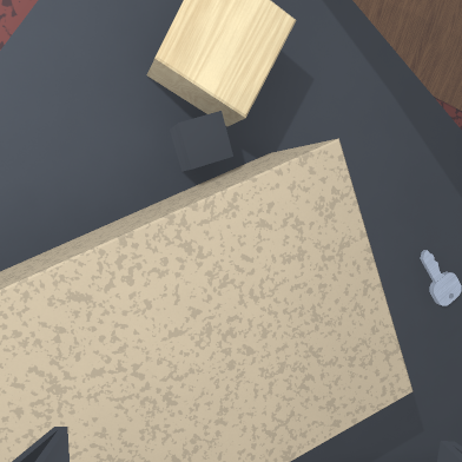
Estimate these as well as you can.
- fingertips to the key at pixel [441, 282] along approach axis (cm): 19
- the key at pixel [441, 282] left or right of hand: right
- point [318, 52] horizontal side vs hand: right
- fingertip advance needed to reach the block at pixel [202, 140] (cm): 12
